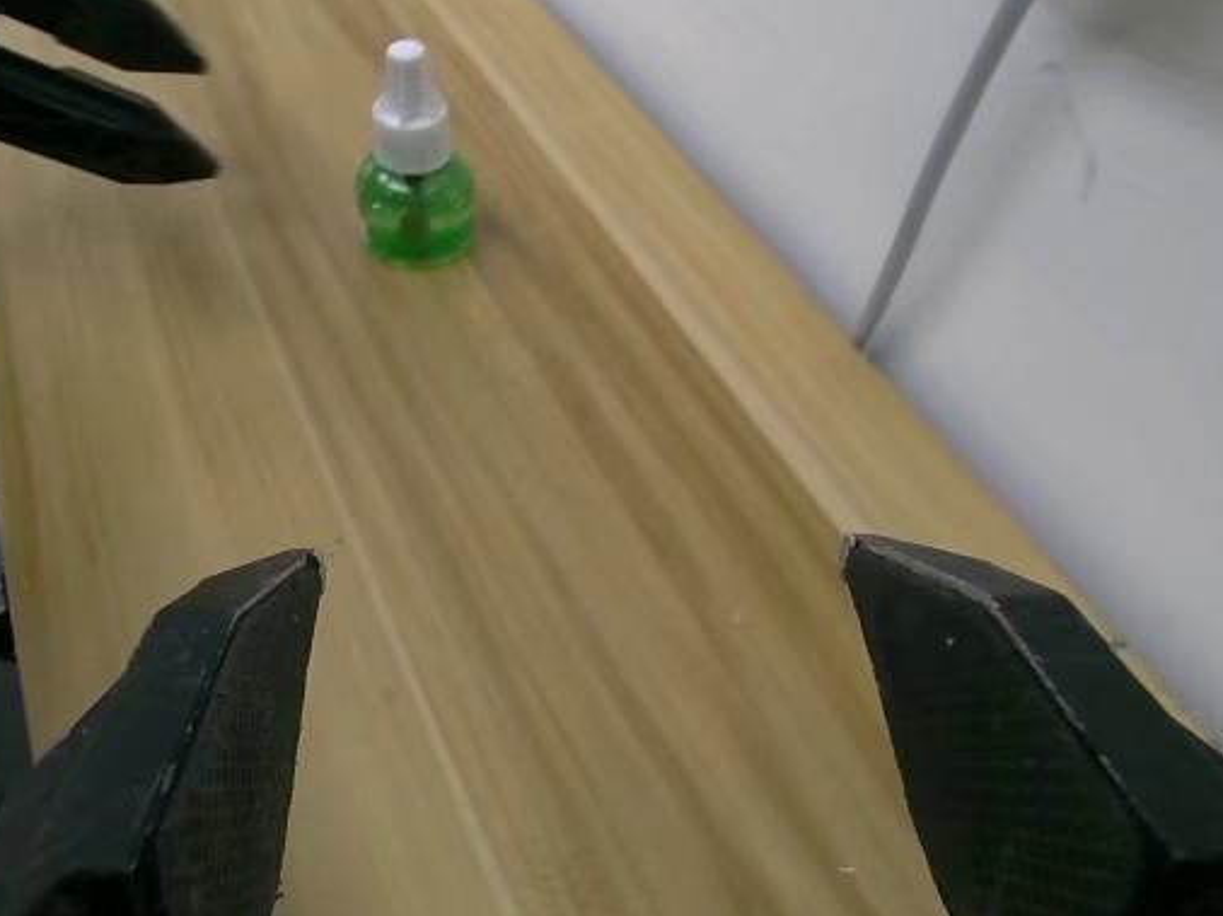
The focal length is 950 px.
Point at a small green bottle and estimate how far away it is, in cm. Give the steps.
Pixel: (414, 182)
Endpoints: (416, 42), (416, 267)
Size in pixels = 267 - 42 = 225 px
Actual size ≈ 8.2 cm
Distance = focal length · actual size / size in pixels = 950 · 8.2 / 225 = 34.6 cm
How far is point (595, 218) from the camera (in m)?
0.39
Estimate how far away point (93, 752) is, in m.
0.07
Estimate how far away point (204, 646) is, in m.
0.07
